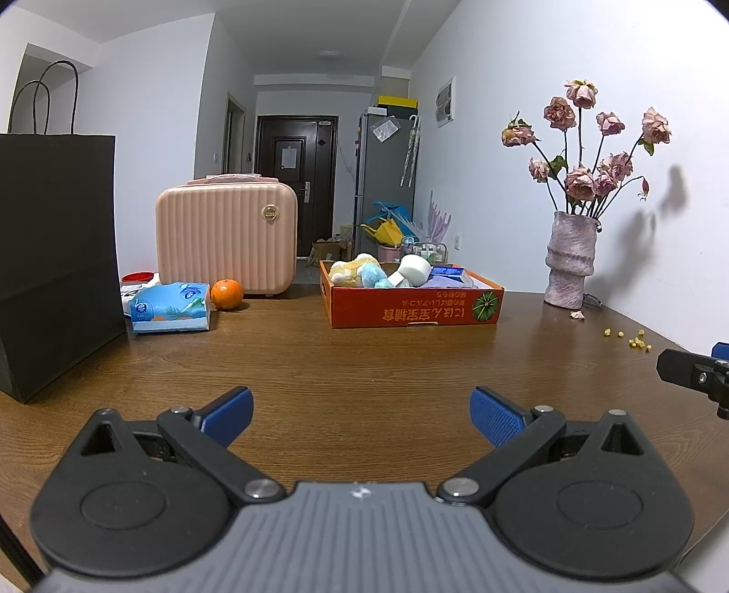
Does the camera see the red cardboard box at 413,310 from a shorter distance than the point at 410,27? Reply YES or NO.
YES

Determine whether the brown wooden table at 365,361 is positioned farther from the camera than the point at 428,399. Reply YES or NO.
YES

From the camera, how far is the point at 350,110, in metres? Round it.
4.33 m.

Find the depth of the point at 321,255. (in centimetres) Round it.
The camera is 438 cm from the point at 321,255.

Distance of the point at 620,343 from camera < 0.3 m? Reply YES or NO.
NO

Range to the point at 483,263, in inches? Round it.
Close to 68 in.

